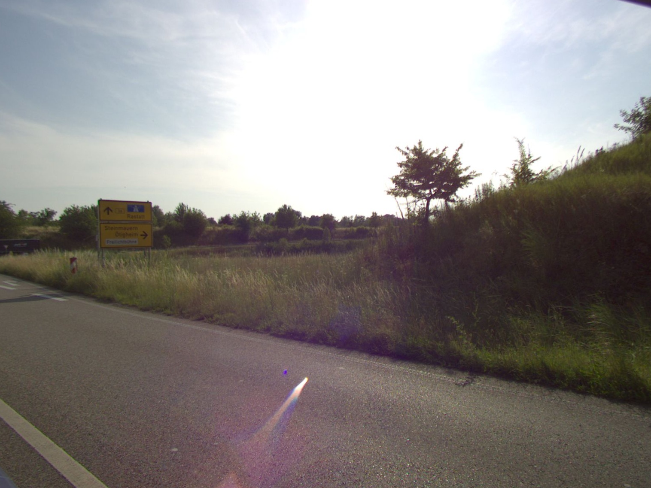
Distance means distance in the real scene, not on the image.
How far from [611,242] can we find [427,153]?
597cm

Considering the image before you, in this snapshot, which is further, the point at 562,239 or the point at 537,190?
the point at 537,190

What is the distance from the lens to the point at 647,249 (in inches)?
310

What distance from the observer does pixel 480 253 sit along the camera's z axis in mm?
9679

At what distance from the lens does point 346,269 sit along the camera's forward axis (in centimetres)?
1217

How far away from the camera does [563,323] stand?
22.3 feet

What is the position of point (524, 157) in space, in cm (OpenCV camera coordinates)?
(643, -272, 1390)

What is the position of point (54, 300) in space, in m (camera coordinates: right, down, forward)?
(-8.30, 1.68, 12.99)

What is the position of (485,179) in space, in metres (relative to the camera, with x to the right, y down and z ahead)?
(4.57, -1.79, 12.28)

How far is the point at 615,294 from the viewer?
7.42 m

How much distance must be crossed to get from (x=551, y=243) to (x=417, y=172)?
538 centimetres

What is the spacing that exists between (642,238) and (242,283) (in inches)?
375

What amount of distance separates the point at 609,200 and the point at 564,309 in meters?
3.14

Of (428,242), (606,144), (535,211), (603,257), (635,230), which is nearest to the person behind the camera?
(603,257)

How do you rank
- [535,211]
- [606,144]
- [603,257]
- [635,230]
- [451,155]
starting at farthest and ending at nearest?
[606,144] > [451,155] > [535,211] > [635,230] > [603,257]

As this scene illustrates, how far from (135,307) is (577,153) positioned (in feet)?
47.7

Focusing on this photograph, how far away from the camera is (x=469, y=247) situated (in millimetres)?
10209

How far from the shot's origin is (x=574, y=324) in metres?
7.02

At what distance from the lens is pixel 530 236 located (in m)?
9.46

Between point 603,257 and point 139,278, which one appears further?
point 139,278

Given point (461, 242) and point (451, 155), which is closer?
point (461, 242)

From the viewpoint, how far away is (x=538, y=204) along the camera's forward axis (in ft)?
33.1

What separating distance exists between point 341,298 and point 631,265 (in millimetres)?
5358
